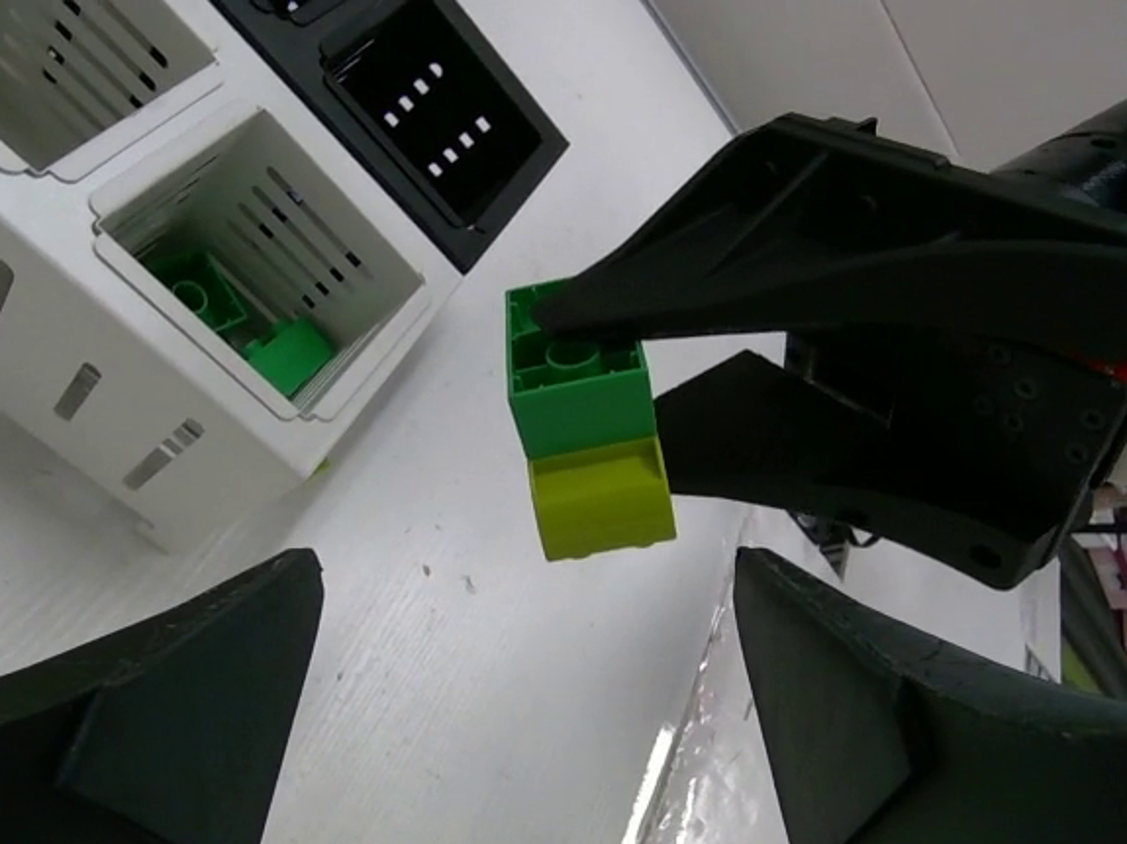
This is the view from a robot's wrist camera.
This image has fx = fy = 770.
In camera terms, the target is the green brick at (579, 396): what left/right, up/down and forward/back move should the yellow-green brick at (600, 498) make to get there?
Left by 0.5 cm, up by 2.3 cm, back by 0.5 cm
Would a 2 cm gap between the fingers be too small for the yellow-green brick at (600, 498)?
Yes
